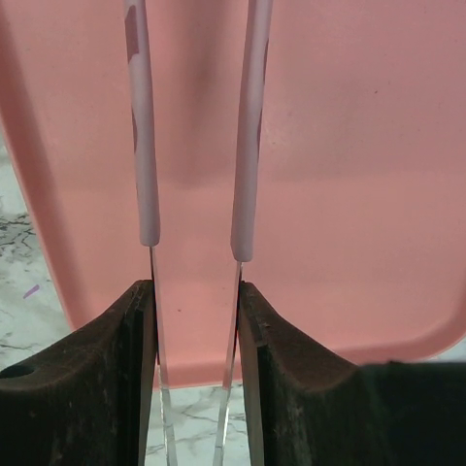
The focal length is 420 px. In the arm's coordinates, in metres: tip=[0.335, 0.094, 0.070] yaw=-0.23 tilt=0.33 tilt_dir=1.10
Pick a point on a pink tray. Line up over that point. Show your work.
Pink tray: at (419, 94)
Going straight down, the gripper lands at: (191, 215)
Offset right in the picture ≈ 0.095 m
Offset up in the picture ≈ 0.052 m
Picture right, in the arm's axes = (cos(yaw), sin(yaw)) = (cos(-0.23), sin(-0.23)) = (0.974, -0.228)
Picture up, in the arm's axes = (-sin(yaw), cos(yaw)) = (0.228, 0.974)
Move = offset right × picture right + offset up × picture up = 0.095 × (0.974, -0.228) + 0.052 × (0.228, 0.974) = (0.104, 0.029) m
New position = tip + move = (0.335, 0.094) + (0.104, 0.029) = (0.439, 0.123) m
Length of the move = √(0.104² + 0.029²) = 0.108 m
Lined up before moving (within 0.02 m)? 0.108 ≥ 0.02, so no
